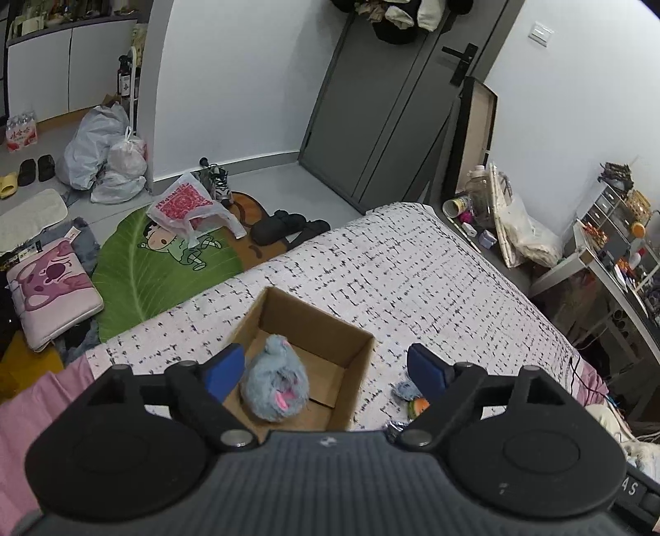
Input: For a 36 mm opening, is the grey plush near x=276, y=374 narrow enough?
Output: Nope
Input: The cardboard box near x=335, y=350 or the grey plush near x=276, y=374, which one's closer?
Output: The grey plush
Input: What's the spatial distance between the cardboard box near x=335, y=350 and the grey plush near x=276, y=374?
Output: Around 0.103 m
